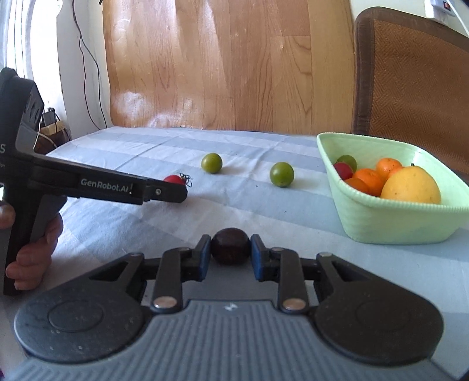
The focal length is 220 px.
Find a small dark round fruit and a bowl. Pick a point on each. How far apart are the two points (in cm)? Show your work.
Small dark round fruit: pixel (230, 246), depth ≈ 13.0 cm
Bowl: pixel (368, 219), depth ≈ 13.7 cm
Difference across the image ≈ 10.3 cm
Depth difference = 13.7 − 13.0 = 0.7 cm
Straight-line distance = √(difference across the image² + depth difference²) = √(10.3² + 0.7²) = 10.3 cm
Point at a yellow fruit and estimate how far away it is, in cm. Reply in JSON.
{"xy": [411, 184], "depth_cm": 13.3}
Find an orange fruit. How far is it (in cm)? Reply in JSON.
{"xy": [375, 183], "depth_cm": 18.7}
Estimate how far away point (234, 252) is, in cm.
13.0
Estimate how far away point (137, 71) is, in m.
0.571
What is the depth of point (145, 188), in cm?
14.5
